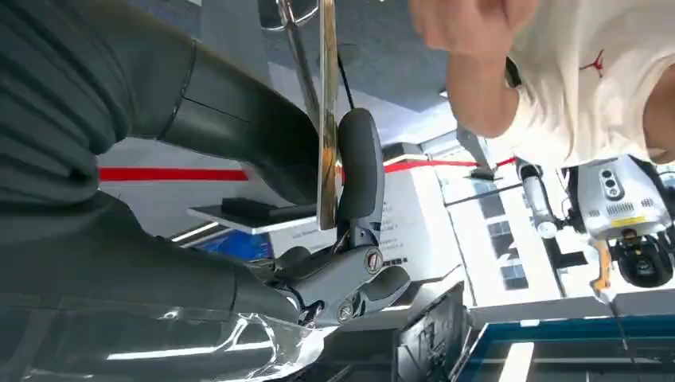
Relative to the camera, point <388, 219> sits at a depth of 5.68 meters.
